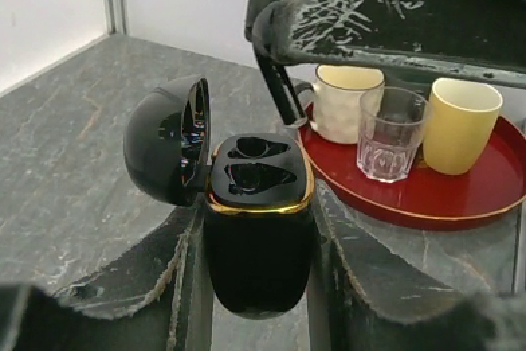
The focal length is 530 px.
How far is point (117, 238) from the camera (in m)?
0.540
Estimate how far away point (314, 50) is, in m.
0.117
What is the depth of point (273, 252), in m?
0.120
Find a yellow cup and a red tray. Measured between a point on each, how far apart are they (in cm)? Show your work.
Yellow cup: pixel (466, 108), depth ~ 62.8 cm
Red tray: pixel (430, 199), depth ~ 61.2 cm
Difference across the image ~ 11.7 cm
Depth difference = 62.8 - 61.2 = 1.6 cm
Straight-line distance = sqrt(difference across the image**2 + depth difference**2) = sqrt(11.7**2 + 1.6**2) = 11.8 cm
